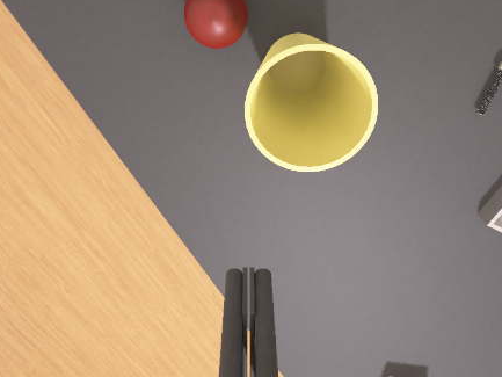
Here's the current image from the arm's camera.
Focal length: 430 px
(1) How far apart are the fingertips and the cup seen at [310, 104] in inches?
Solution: 8.0 inches
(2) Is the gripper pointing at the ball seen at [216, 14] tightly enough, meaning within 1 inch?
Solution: No
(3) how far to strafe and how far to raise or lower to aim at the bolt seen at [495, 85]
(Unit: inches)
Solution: 7.1 inches right and 0.1 inches up
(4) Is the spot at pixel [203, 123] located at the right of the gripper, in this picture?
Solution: No
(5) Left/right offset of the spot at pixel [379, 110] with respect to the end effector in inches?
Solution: 4.0 inches right
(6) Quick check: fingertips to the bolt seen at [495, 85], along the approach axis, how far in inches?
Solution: 8.4 inches
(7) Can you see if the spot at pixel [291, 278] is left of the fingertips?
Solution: No
